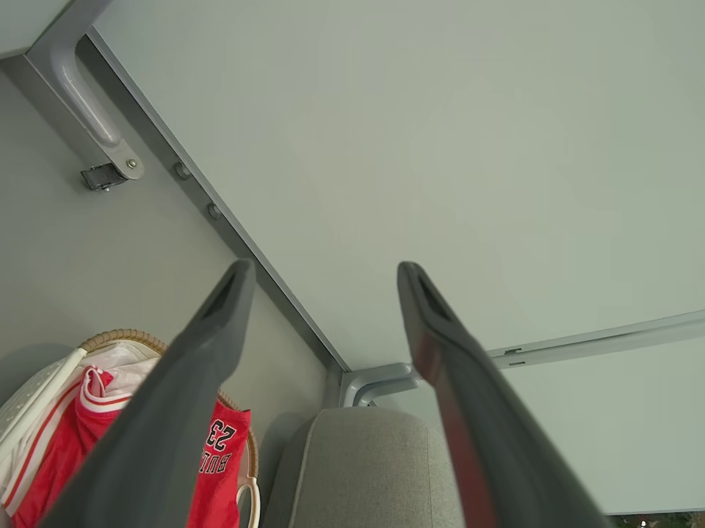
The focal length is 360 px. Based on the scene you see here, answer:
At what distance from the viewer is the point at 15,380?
14.36 inches

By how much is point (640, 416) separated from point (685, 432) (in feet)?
0.50

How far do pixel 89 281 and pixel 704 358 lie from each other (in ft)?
3.87

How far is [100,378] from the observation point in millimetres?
352

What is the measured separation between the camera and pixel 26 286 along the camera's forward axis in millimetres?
399

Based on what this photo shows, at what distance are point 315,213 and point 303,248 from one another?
90 mm

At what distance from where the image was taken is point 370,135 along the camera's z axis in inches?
22.23

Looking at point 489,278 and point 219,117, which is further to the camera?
point 489,278

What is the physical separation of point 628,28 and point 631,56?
1.40 inches

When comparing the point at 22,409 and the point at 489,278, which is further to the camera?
the point at 489,278

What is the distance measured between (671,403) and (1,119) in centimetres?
142.5

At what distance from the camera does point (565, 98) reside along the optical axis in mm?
505

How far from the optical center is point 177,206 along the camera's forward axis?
66.7cm

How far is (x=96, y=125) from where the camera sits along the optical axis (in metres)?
0.46

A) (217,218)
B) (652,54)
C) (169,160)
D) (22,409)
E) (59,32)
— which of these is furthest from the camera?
(217,218)

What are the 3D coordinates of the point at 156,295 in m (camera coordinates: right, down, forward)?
(-0.325, 0.053, 0.569)

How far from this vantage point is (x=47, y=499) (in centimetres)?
26.0

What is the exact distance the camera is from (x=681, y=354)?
0.80 meters

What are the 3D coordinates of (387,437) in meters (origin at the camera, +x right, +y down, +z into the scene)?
(0.059, 0.291, 0.618)

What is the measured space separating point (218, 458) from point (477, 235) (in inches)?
21.34

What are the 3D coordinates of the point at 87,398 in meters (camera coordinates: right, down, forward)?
(-0.250, 0.129, 0.315)

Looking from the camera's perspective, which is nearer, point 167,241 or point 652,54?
point 652,54

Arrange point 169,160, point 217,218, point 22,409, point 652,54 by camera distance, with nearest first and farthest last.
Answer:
point 22,409 → point 652,54 → point 169,160 → point 217,218
